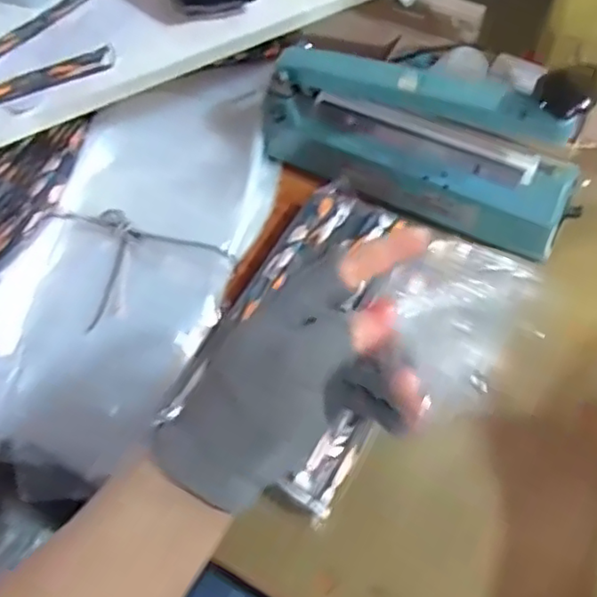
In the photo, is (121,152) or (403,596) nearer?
(403,596)

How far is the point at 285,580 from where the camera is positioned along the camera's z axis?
48.8 centimetres

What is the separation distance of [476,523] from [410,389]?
0.254 meters

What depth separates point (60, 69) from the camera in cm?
52.5

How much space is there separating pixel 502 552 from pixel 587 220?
30.3 cm

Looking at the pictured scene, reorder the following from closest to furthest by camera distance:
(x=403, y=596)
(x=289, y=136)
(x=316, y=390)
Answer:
(x=316, y=390), (x=403, y=596), (x=289, y=136)

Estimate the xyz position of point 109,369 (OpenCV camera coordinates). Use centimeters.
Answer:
(-16.6, 6.0, 56.4)

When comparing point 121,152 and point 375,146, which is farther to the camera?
point 121,152

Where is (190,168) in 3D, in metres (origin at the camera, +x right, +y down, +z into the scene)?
(-0.115, -0.141, 0.646)

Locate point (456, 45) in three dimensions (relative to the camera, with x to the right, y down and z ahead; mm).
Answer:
(156, -250, 561)

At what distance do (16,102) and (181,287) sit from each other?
0.219m

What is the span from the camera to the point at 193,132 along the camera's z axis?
2.105ft

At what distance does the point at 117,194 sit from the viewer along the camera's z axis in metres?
0.628

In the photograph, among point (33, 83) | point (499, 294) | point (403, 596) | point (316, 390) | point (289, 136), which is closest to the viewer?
point (316, 390)

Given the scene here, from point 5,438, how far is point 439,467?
362 mm

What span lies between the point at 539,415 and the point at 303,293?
284 mm

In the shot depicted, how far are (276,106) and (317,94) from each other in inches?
1.66

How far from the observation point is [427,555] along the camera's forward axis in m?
0.477

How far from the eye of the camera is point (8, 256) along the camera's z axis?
1.913ft

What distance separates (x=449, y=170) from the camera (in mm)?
525

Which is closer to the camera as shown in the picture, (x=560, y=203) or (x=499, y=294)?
(x=499, y=294)

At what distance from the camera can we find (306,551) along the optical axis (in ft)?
1.625

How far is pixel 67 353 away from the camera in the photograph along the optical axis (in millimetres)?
553
